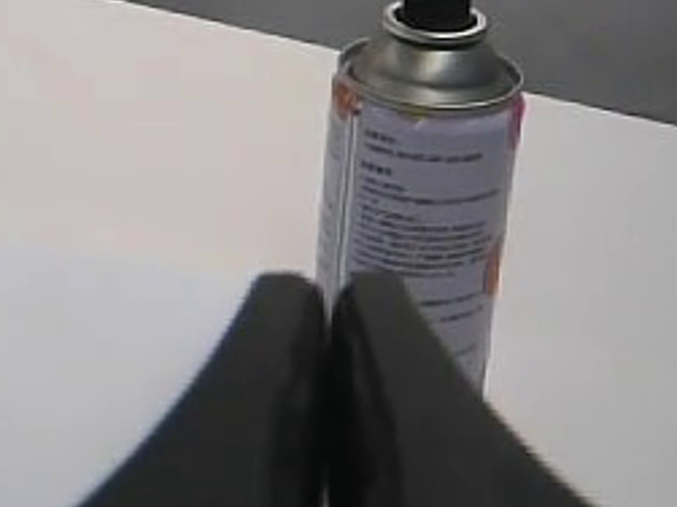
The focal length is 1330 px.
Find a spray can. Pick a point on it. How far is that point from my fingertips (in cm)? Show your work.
Where the fingertips would meet: at (324, 443), depth ≈ 12.0 cm
Spray can: at (427, 109), depth ≈ 40.7 cm
Forward = object depth − fingertip depth = 40.7 − 12.0 = 28.7 cm
Right of the fingertips ≈ 3.5 cm
Down from the fingertips ≈ -2.2 cm
Distance = √(forward² + right² + down²) = √(28.7² + 3.5² + (-2.2)²) = 29.0 cm
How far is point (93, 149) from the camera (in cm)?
62.3
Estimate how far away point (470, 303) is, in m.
0.43
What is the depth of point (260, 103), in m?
0.68
